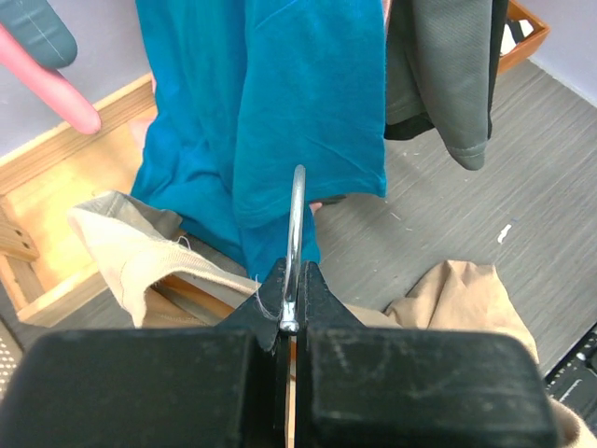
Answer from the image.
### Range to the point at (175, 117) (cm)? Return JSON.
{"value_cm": 49.2}

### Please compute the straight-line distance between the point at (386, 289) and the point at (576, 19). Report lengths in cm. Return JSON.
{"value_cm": 53.1}

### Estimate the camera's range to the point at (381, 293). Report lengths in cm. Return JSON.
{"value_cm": 48.1}

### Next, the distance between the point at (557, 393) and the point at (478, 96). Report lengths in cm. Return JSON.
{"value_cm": 39.7}

